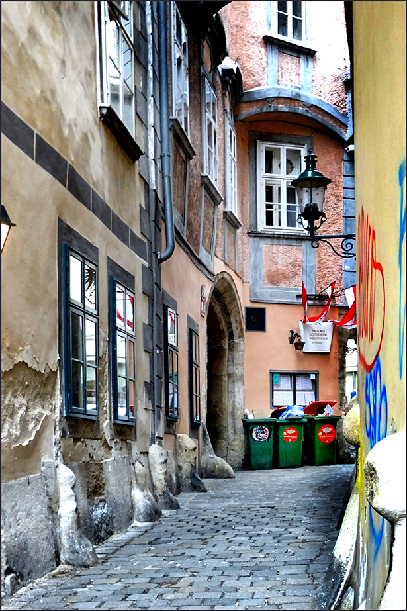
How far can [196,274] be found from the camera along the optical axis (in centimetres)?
1288

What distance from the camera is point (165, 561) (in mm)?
5637

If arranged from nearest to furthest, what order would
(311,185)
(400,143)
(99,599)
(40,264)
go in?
(400,143) → (99,599) → (40,264) → (311,185)

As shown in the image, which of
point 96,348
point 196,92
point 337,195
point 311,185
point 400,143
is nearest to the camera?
point 400,143

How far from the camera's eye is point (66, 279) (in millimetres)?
5785

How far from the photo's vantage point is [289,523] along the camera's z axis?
7.18m

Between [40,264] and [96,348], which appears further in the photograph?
[96,348]

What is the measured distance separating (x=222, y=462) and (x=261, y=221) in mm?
6274

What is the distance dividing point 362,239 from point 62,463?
2654mm

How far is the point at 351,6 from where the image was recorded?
6379 mm

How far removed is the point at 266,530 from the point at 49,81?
4043mm

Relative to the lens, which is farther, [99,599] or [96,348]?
[96,348]

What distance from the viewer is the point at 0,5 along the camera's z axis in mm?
4113

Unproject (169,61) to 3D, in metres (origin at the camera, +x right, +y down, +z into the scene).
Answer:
(-0.45, -3.22, 10.61)

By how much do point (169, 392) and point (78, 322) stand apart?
159 inches

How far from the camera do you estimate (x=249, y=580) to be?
194 inches

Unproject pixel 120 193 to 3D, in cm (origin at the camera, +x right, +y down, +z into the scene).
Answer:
(-82, -110, 789)

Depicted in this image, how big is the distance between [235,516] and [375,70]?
17.3 feet

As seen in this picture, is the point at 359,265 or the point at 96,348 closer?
the point at 359,265

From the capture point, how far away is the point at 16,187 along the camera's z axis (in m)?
4.88

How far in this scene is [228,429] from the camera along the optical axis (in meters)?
16.0

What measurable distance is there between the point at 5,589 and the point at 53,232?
95.0 inches

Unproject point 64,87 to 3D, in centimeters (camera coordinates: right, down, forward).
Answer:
(-105, -164, 605)
